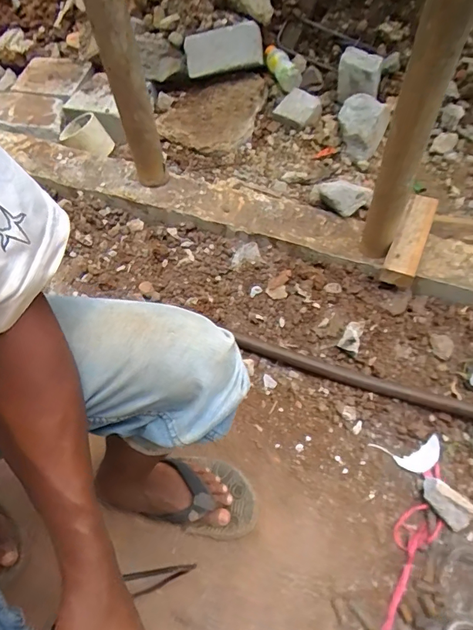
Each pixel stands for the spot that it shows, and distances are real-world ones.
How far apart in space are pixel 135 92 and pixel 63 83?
712mm

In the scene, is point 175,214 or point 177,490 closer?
point 177,490

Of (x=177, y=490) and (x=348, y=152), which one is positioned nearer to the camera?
(x=177, y=490)

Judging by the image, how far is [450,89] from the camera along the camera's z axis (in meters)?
1.181

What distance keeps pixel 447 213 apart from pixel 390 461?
0.638 m

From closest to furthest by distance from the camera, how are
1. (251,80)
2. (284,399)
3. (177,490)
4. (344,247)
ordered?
(177,490) → (284,399) → (344,247) → (251,80)

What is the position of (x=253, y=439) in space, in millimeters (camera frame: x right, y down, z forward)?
(32, 228, 771)

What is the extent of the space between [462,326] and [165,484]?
62.4 centimetres

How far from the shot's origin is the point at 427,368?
0.782 metres

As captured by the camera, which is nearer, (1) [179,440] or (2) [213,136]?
(1) [179,440]

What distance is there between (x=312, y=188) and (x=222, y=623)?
0.889 m

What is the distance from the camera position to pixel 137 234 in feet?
3.244

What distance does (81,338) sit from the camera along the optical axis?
1.239 feet

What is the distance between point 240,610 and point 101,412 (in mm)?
442

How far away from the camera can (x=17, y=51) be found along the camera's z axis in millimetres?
1449

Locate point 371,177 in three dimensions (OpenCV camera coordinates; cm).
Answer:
(34.2, -34.9, 106.8)

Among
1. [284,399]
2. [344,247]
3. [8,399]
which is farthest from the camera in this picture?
[344,247]

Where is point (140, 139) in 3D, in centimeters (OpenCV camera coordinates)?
(-21.0, -38.4, 92.3)

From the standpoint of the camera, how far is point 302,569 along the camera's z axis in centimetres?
66.3

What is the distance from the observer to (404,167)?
2.186ft

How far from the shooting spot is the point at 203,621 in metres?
0.632

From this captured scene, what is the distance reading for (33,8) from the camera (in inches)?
61.59

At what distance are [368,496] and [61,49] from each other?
1.659 metres
